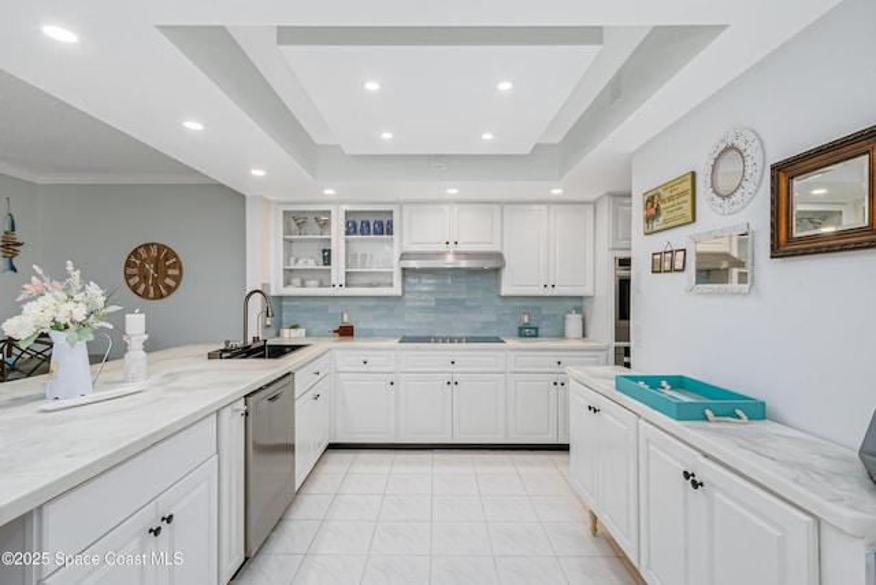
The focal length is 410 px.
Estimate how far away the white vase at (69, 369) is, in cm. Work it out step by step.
Edge pixels: (63, 332), (63, 399)
Real size ≈ 26.6 cm
Apparent size = 399 − 332 = 67 px
Depth = focal length × real size ÷ apparent size = 410 × 26.6 ÷ 67 = 162.8 cm
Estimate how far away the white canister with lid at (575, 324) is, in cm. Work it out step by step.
Edge pixels: (573, 309), (573, 339)
Real size ≈ 29.6 cm
Apparent size = 339 − 309 = 30 px
Depth = focal length × real size ÷ apparent size = 410 × 29.6 ÷ 30 = 404.5 cm
